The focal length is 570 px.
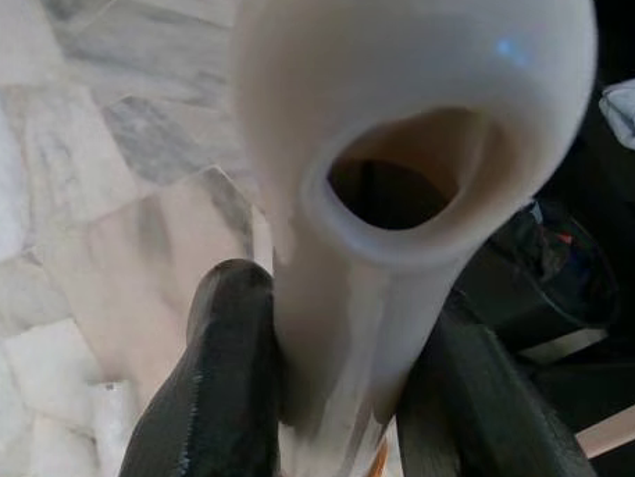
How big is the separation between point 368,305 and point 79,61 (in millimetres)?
1212

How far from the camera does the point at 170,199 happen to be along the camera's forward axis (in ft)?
3.441

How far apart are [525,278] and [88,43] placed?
0.975m

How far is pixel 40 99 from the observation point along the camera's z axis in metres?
1.026

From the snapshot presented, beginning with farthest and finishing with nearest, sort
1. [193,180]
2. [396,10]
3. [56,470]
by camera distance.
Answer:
[193,180] → [56,470] → [396,10]

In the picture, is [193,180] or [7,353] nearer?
[7,353]

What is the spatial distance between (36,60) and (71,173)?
0.869 ft

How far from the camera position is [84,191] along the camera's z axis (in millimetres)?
967

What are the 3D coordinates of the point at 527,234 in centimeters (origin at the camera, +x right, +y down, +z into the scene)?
(40.1, -0.6, 110.0)

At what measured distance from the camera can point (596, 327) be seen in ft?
3.410

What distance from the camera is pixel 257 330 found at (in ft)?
0.247

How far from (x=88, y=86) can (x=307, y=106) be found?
114.1cm

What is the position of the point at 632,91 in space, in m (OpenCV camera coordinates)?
(0.588, -0.273, 1.095)

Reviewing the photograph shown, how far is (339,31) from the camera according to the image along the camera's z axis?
2.85 inches

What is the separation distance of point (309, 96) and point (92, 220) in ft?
3.102

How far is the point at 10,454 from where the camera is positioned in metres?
0.712

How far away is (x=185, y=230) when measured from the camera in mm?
1028

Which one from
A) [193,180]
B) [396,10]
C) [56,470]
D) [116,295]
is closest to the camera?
[396,10]

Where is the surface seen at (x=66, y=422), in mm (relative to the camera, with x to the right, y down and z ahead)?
(-351, 257, 765)

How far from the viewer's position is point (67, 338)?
824mm

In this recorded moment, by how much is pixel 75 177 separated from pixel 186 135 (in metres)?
0.260

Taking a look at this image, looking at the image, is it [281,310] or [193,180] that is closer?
[281,310]

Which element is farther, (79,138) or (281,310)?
(79,138)
